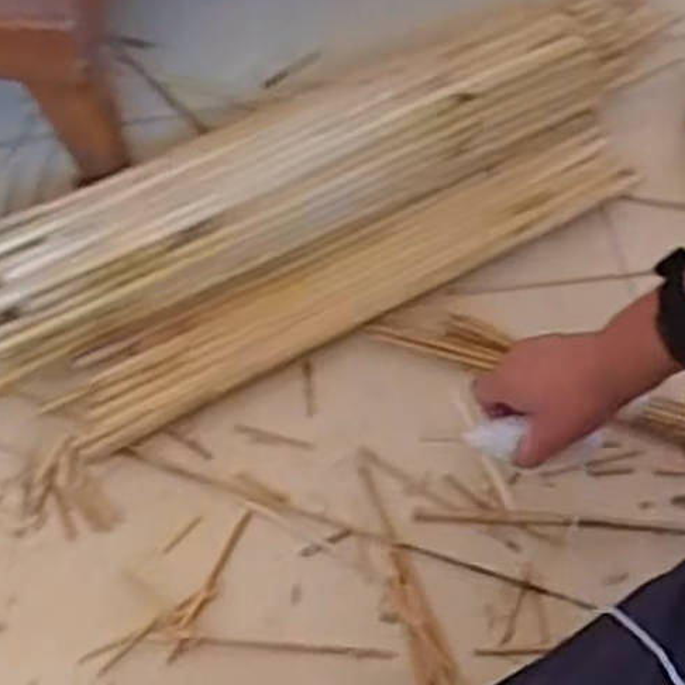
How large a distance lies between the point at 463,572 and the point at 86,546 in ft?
0.906

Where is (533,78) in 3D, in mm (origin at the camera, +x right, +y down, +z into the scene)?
(156, -216, 805)

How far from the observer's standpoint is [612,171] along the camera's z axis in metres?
0.823

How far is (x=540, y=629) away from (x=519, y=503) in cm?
9.0

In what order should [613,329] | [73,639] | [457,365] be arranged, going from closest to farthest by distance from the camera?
[613,329] < [73,639] < [457,365]

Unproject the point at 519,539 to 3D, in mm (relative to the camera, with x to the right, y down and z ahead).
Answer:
(128, 143, 716)

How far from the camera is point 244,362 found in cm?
76.7

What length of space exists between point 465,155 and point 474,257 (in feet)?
0.275

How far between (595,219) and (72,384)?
0.447 m

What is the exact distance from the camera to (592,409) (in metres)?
0.592

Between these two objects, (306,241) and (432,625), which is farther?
(306,241)

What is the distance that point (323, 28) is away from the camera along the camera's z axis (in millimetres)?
1009

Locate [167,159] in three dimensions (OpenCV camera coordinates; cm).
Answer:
(-13.8, -14.4, 76.4)

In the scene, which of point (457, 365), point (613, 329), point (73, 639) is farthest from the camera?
point (457, 365)

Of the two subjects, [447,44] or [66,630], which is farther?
[447,44]

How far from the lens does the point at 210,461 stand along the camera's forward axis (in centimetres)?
74.3

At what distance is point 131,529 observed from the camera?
2.361 feet

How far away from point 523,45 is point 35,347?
45.7cm

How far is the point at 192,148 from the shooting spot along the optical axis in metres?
0.767

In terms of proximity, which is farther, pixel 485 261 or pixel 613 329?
pixel 485 261

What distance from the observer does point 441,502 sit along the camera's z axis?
0.730 meters

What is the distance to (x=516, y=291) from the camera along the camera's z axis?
0.808 metres

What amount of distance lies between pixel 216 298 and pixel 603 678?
49.1 cm
